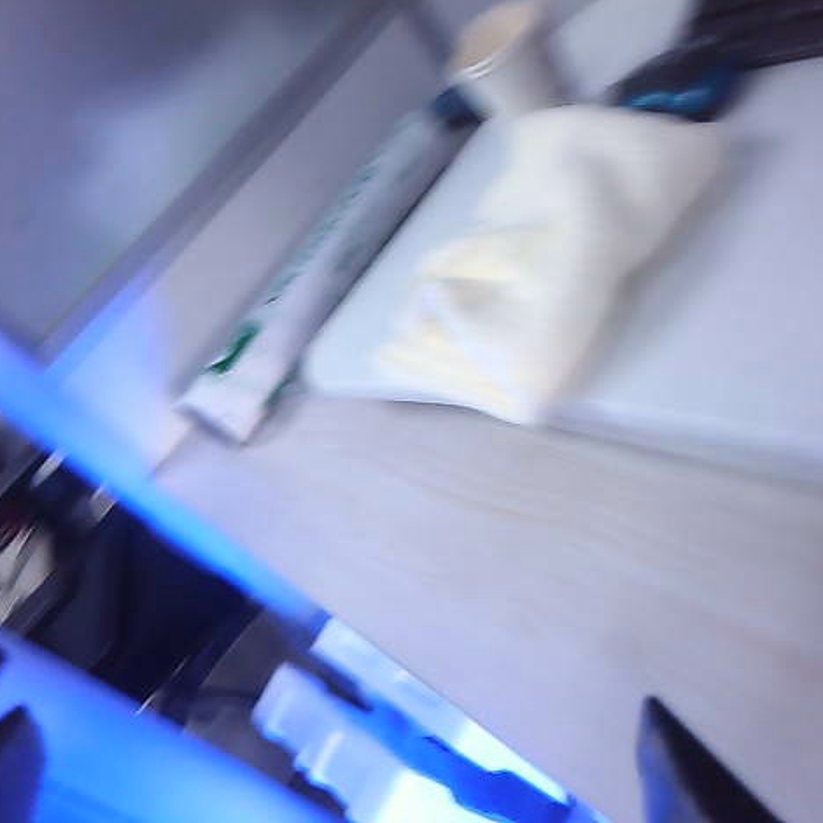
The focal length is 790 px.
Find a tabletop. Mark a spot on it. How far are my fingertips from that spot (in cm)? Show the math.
Where the fingertips would meet: pixel (343, 710), depth ≈ 9.6 cm
Tabletop: pixel (689, 561), depth ≈ 37.5 cm
Ahead = object depth - fingertip depth = 37.5 - 9.6 = 27.9 cm
Right of the fingertips ≈ 13.6 cm
Down from the fingertips ≈ 3.8 cm
Straight-line distance = √(ahead² + right² + down²) = √(27.9² + 13.6² + 3.8²) = 31.3 cm
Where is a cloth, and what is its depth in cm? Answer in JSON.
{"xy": [550, 265], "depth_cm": 42.3}
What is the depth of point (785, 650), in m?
0.323
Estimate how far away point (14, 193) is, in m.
0.721
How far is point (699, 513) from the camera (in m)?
0.388
